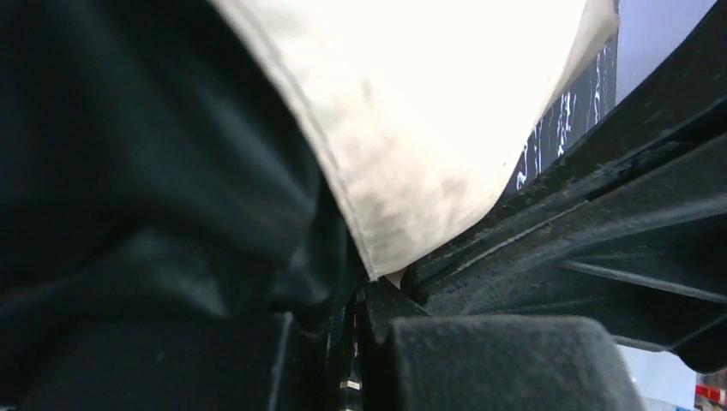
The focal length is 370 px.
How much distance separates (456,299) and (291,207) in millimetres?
44

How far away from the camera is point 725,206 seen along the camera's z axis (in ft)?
0.227

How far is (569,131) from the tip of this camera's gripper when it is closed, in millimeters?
345

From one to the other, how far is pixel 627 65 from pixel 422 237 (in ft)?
2.025

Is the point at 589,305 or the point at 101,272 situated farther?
the point at 589,305

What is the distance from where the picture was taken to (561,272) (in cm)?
9.0

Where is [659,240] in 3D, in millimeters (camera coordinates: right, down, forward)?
(74, 8, 89)

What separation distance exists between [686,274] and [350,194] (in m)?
0.087

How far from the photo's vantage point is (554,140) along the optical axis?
355 mm

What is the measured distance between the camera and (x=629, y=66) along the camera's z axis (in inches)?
20.87

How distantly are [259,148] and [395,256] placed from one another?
0.044 meters

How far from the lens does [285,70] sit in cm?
6.2

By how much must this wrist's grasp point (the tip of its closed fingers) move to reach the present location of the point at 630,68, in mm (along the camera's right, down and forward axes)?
(399, -222, 380)

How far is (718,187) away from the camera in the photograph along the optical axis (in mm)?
69

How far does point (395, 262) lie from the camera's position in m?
0.093

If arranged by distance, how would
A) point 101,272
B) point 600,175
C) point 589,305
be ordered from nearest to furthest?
point 101,272 < point 600,175 < point 589,305

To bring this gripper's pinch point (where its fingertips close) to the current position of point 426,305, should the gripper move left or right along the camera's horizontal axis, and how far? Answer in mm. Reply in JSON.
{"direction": "right", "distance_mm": 18}

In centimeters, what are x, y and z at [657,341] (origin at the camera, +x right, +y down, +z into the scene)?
(8.4, 3.7, 10.2)

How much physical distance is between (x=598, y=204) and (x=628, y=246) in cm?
2.0

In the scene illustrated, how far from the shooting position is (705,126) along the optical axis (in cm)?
7.7

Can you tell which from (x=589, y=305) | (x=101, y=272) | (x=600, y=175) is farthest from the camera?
(x=589, y=305)

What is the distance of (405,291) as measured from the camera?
9.4cm

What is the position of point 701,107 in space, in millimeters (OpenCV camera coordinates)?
(72, -21, 76)

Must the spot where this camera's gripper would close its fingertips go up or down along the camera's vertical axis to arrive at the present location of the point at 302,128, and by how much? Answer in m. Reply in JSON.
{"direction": "up", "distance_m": 0.032}

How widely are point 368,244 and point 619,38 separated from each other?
0.634 metres

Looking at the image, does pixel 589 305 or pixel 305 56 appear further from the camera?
pixel 589 305
